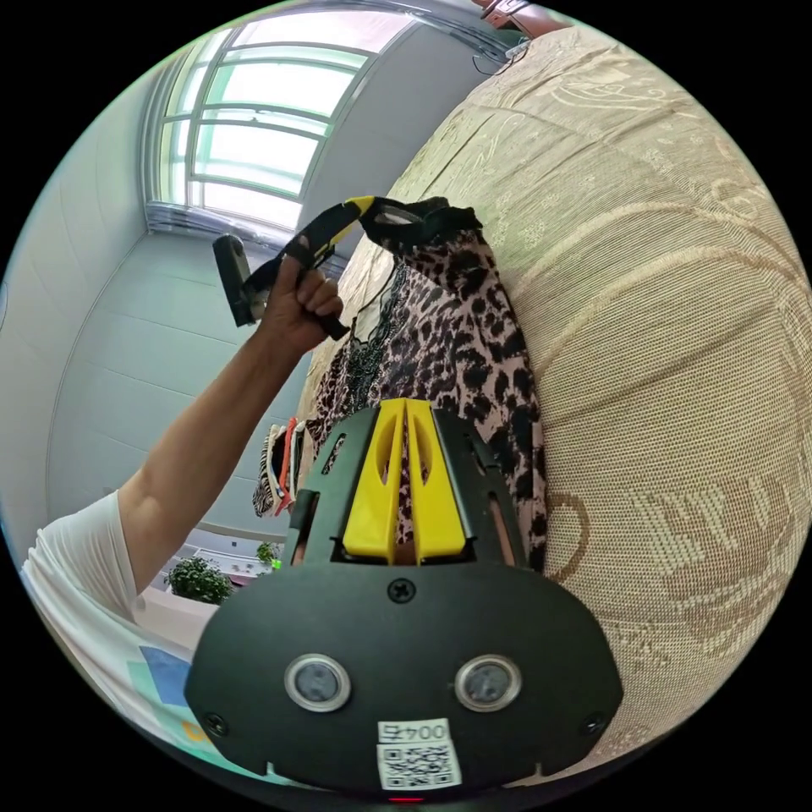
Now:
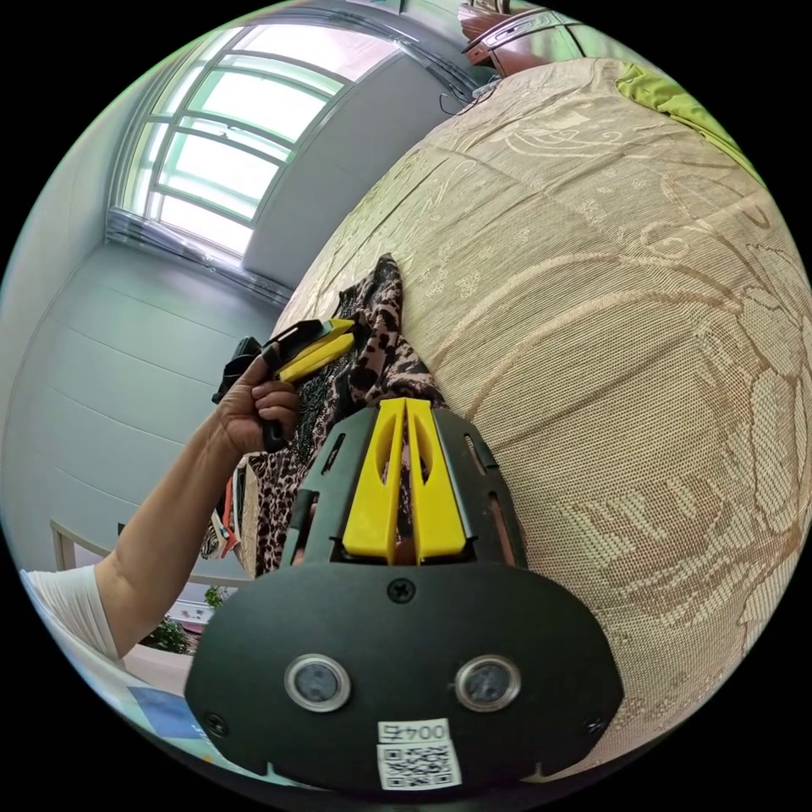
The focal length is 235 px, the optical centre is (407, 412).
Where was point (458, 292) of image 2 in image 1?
[522, 243]
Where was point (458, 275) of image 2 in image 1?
[520, 226]
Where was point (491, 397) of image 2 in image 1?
[562, 357]
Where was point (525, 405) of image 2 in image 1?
[602, 369]
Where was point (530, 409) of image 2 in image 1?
[608, 374]
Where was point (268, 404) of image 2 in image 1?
moved
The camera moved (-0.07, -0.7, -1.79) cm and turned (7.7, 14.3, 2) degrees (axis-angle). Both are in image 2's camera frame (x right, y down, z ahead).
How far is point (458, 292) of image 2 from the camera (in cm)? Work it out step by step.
In image 1: (522, 243)
Lens distortion: too large to triangulate
Depth by eye ≈ 23.1 cm
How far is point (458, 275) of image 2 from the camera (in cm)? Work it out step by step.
In image 1: (520, 226)
Lens distortion: too large to triangulate
Depth by eye ≈ 24.0 cm
